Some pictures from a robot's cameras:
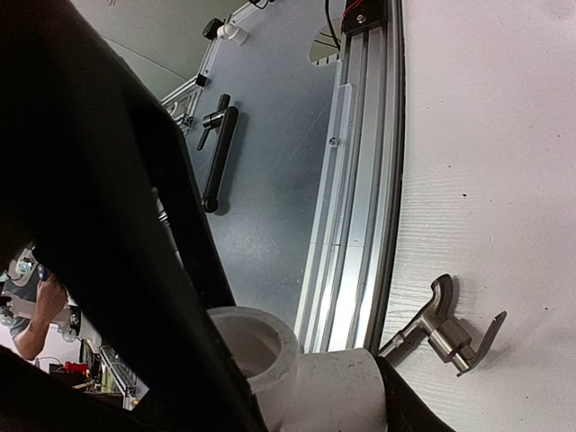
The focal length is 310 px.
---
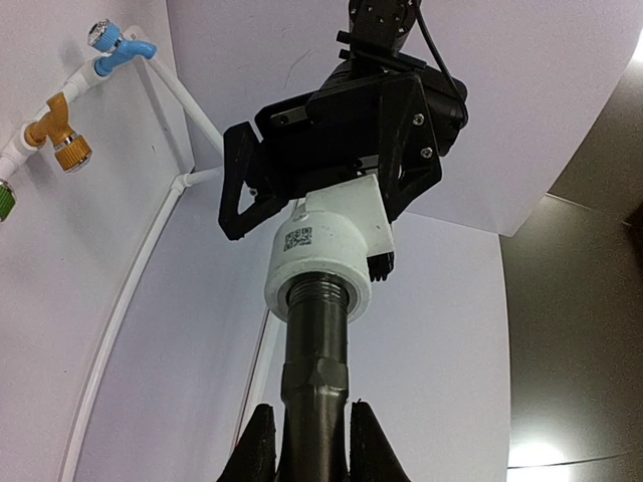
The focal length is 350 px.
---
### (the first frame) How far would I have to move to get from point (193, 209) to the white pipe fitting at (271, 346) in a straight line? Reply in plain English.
Straight-line distance, point (193, 209) to the white pipe fitting at (271, 346): 1.8 inches.

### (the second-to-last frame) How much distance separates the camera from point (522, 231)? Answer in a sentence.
The distance between the lens and point (522, 231) is 8.0 inches.

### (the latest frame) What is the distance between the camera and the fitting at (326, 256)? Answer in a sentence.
Seen from the camera, the fitting at (326, 256) lies at a depth of 4.5 inches.

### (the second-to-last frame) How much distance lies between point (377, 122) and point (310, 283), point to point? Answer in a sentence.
distance from point (377, 122) to point (310, 283) is roughly 7.6 inches

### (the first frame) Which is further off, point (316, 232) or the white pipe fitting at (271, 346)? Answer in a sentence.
In terms of distance to the camera, between point (316, 232) and the white pipe fitting at (271, 346) the larger belongs to point (316, 232).

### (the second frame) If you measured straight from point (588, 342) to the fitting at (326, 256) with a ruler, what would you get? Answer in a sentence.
The real-world distance between point (588, 342) and the fitting at (326, 256) is approximately 45.3 inches.

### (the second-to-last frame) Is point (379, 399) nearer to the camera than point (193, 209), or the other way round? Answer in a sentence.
Comparing point (193, 209) and point (379, 399), the smaller distance from the camera belongs to point (379, 399).

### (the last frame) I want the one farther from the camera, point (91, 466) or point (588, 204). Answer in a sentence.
Between point (91, 466) and point (588, 204), the one lying at greater depth is point (588, 204).

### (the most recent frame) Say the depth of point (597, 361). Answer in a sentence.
Seen from the camera, point (597, 361) lies at a depth of 30.8 inches.

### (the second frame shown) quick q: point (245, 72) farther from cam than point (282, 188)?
yes

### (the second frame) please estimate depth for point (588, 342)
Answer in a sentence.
The z-distance from the camera to point (588, 342) is 32.1 inches.

